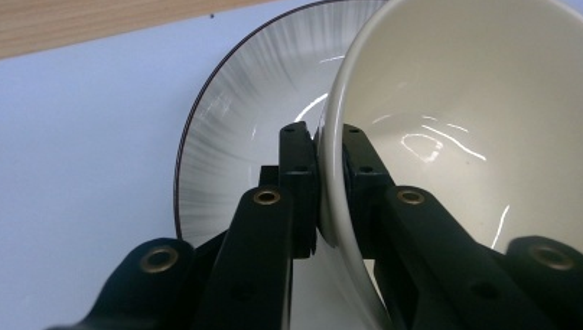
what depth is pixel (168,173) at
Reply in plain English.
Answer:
About 5.9 inches from the camera.
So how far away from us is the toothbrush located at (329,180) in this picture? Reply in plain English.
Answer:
I don't see a toothbrush.
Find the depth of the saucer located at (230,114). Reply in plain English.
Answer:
Looks like 5.4 inches.
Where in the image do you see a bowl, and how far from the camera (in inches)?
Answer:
(481,100), 4.9 inches
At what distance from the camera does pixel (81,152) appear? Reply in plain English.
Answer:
Roughly 5.8 inches from the viewpoint.
